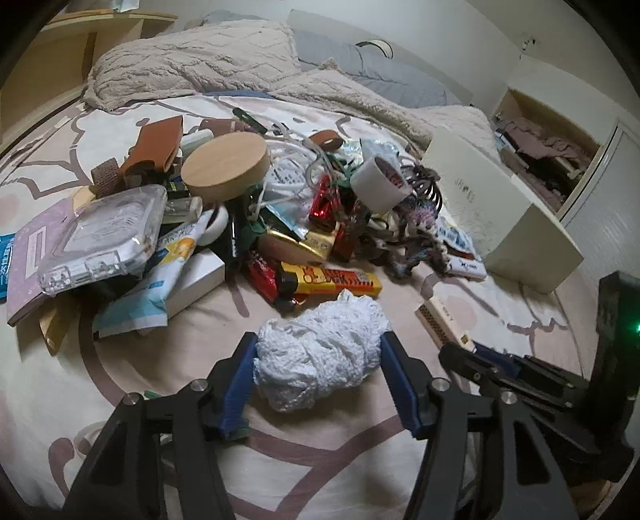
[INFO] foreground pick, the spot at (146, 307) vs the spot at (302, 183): spot at (146, 307)
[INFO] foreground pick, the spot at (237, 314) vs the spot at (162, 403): spot at (162, 403)
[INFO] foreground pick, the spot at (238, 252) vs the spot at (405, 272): spot at (238, 252)
